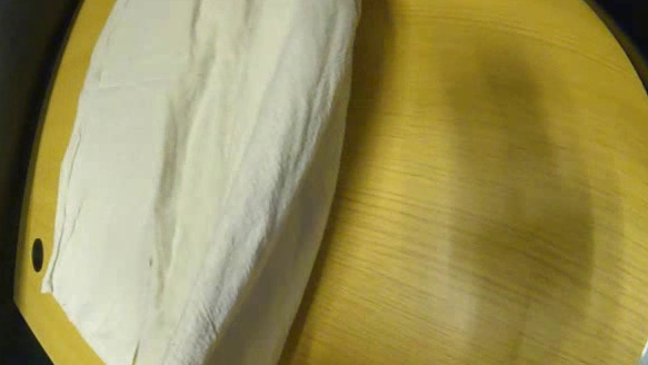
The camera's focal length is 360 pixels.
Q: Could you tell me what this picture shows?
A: A folded, pale cream fabric item lies on a yellowish wood-grain surface, seen from above.
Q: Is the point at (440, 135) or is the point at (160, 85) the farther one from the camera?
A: the point at (160, 85)
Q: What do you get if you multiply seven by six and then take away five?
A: 37
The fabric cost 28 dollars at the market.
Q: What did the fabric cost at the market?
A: 28 dollars
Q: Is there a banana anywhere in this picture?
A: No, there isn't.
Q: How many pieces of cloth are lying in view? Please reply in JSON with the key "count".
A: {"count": 1}
